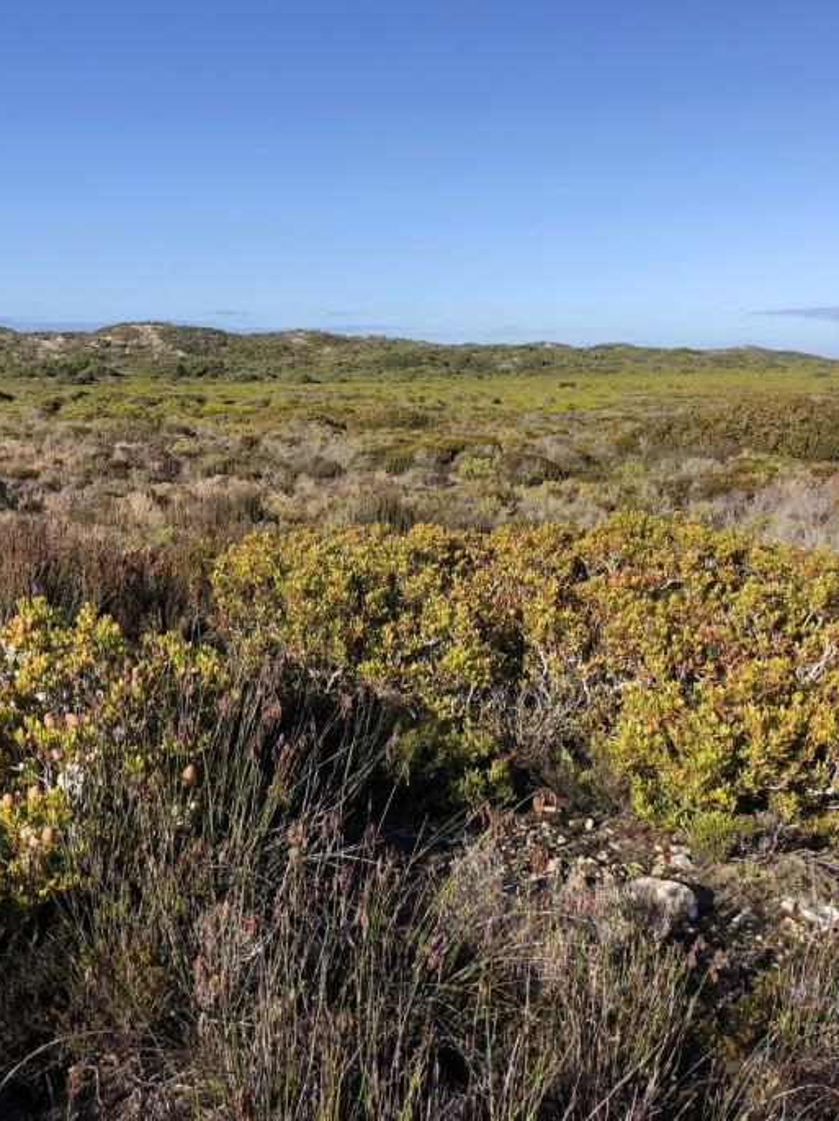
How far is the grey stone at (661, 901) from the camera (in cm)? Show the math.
Endpoints: (630, 880), (697, 919)
True size ≈ 26.5 cm
Size in pixels = √((697 − 630)² + (919 − 880)²) = 78 px
Focal length ≈ 890 px
Depth = focal length × true size ÷ size in pixels = 890 × 26.5 ÷ 78 = 302.4 cm
